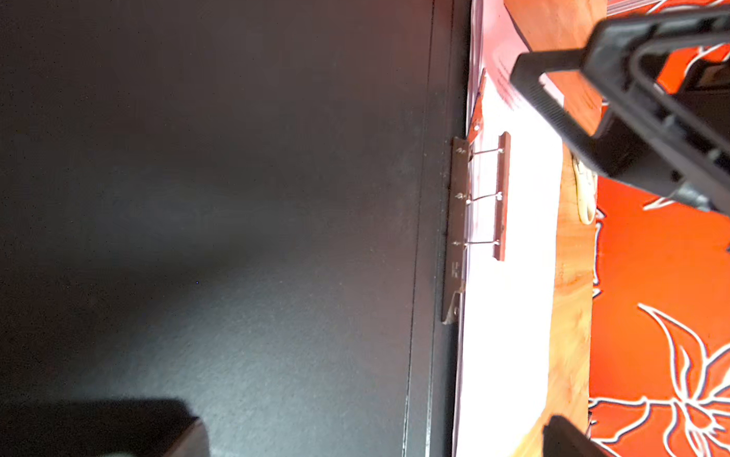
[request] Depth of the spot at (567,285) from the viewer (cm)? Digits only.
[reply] 43.7
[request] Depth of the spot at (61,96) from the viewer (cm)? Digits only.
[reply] 7.1
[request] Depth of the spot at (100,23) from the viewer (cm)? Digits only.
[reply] 7.5
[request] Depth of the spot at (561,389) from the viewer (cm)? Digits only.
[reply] 43.8
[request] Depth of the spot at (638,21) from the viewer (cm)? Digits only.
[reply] 12.6
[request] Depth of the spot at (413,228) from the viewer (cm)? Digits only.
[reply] 16.8
